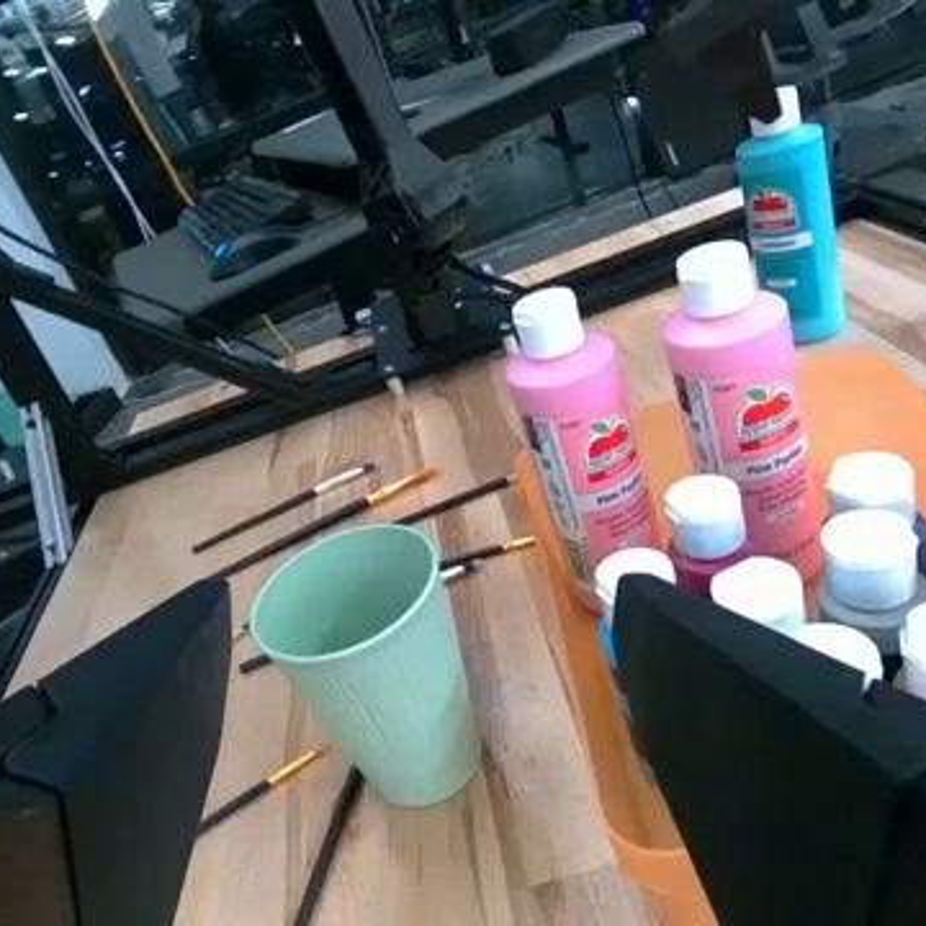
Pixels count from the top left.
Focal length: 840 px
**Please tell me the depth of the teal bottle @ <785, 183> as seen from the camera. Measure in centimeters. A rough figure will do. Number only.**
52

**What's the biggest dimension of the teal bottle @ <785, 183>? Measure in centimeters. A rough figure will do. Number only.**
15

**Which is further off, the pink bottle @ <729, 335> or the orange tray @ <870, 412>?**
orange tray

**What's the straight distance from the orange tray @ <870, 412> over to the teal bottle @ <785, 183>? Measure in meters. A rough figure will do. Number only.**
0.18

